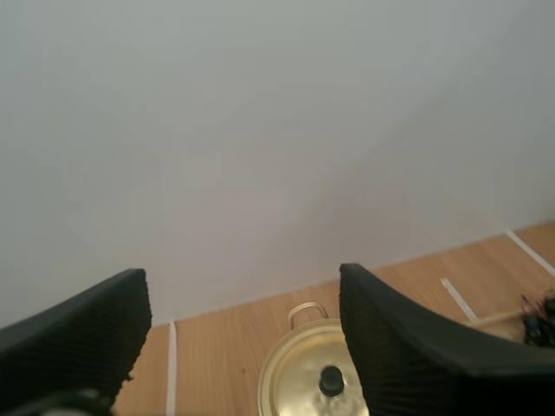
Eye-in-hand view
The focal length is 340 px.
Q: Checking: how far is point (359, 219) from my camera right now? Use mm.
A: 512 mm.
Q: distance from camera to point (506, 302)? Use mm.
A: 501 mm.
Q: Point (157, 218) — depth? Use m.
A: 0.434 m.
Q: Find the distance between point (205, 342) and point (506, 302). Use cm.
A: 46.2 cm.
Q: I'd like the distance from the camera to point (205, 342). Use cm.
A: 52.3 cm.
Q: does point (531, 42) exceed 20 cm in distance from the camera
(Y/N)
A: Y.
